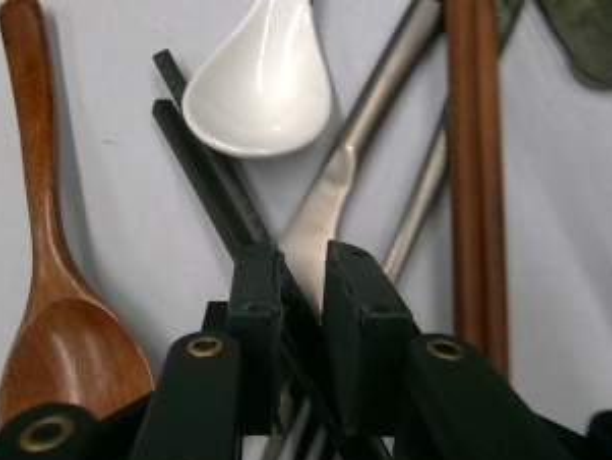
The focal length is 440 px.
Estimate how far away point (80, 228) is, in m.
0.13
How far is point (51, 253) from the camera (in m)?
0.12
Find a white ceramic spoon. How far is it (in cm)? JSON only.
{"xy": [257, 94], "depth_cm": 13.3}
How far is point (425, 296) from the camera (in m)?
0.12
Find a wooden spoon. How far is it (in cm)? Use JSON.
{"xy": [78, 363], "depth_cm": 10.6}
